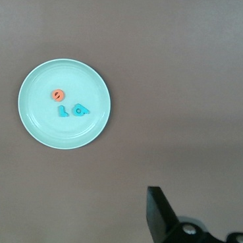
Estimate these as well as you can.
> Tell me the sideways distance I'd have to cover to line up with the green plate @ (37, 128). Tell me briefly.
Probably 10.6cm to the left.
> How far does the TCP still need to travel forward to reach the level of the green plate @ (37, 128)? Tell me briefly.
The green plate @ (37, 128) is 40.3cm ahead.
